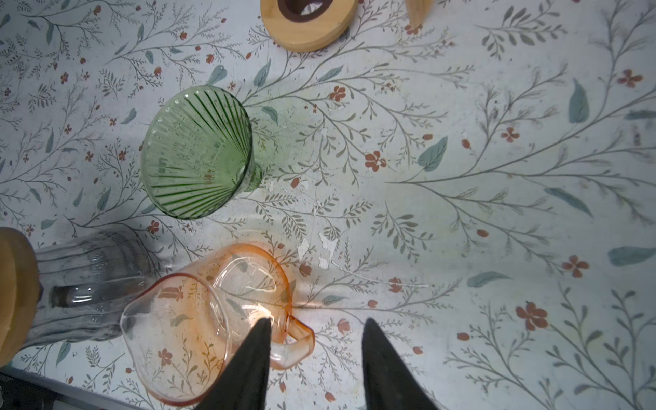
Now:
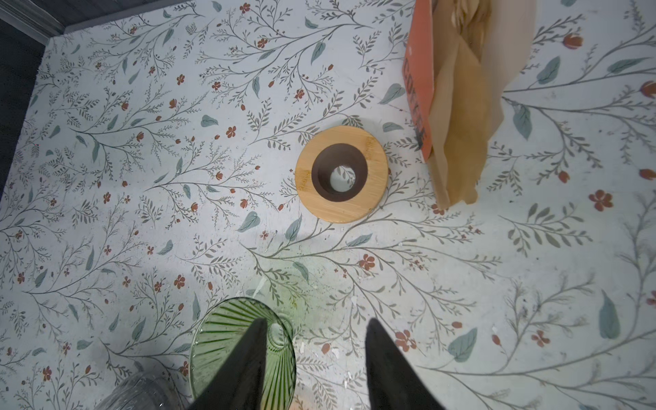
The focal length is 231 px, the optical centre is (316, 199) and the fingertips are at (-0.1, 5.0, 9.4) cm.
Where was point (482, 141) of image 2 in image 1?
out of view
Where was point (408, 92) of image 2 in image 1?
out of view
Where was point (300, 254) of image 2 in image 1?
[269, 97]
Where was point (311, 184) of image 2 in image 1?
[277, 9]
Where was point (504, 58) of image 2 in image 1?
out of view
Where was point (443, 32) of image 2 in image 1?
out of view
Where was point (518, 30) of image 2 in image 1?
out of view
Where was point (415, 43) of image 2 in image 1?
out of view
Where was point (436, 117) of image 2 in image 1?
out of view
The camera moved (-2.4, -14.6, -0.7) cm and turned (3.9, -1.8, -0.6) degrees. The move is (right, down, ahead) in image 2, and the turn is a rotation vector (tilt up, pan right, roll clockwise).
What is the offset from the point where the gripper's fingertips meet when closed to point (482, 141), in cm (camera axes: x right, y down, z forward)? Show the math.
Match in image 1: out of view, so can't triangulate
Depth: about 16.3 cm
Right of the camera: about 11.8 cm
Down from the camera: about -3.9 cm
From the fingertips = (right, down, depth) - fingertips = (11.8, -3.9, 16.3) - (-0.1, 5.0, 9.4) = (11.9, -8.9, 6.9) cm
Is that point where the fingertips would close? no
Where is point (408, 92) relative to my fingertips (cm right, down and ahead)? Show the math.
Match in image 1: out of view, so can't triangulate
Depth: about 25.4 cm
Right of the camera: about 10.2 cm
Down from the camera: about -11.1 cm
From the fingertips = (right, down, depth) - fingertips = (10.2, -11.1, 25.4) - (-0.1, 5.0, 9.4) = (10.3, -16.1, 16.0) cm
Is that point where the fingertips would close? no
